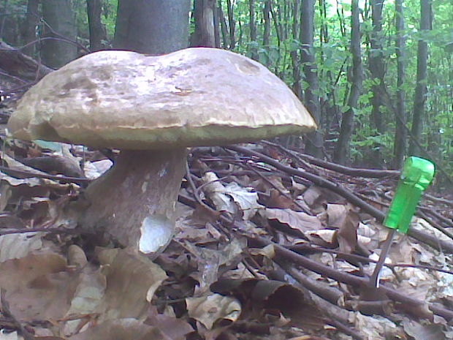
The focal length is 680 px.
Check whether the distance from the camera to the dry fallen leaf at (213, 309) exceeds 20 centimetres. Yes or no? Yes.
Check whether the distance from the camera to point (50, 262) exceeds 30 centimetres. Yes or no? Yes.
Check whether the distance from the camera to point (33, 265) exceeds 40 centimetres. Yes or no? Yes.
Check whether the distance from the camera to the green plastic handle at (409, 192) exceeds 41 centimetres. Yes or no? Yes.
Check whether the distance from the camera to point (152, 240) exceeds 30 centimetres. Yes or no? Yes.
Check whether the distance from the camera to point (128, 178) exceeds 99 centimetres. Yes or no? No.
